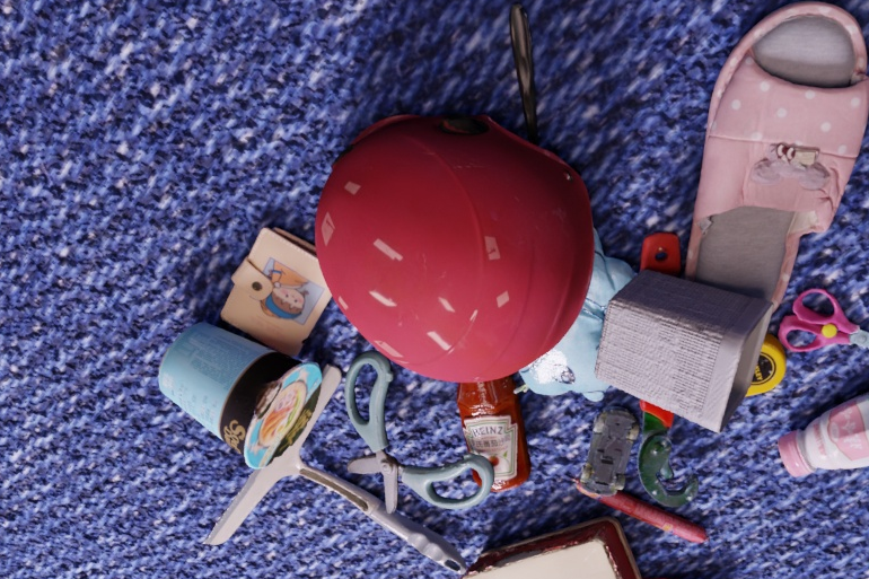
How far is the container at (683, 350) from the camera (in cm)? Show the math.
Edge pixels: (603, 322), (752, 368)
Physical size across the line of sight ≈ 12.6 cm
Size in pixels = √((752 - 603)² + (368 - 322)²) = 156 px
Focal length ≈ 1040 px
Depth = focal length × physical size / size in pixels = 1040 × 12.6 / 156 = 84.0 cm
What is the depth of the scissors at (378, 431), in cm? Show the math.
Edge pixels: (350, 365), (484, 499)
Physical size across the line of sight ≈ 17.9 cm
Size in pixels = √((484 - 350)² + (499 - 365)²) = 190 px
Depth = focal length × physical size / size in pixels = 1040 × 17.9 / 190 = 98.0 cm
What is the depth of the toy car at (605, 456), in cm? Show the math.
Edge pixels: (622, 408), (599, 494)
Physical size across the line of sight ≈ 8.5 cm
Size in pixels = √((622 - 599)² + (494 - 408)²) = 89 px
Depth = focal length × physical size / size in pixels = 1040 × 8.5 / 89 = 99.3 cm
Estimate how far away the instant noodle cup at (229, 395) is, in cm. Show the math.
Edge pixels: (158, 370), (304, 426)
Physical size across the line of sight ≈ 14.4 cm
Size in pixels = √((304 - 158)² + (426 - 370)²) = 156 px
Depth = focal length × physical size / size in pixels = 1040 × 14.4 / 156 = 96.0 cm
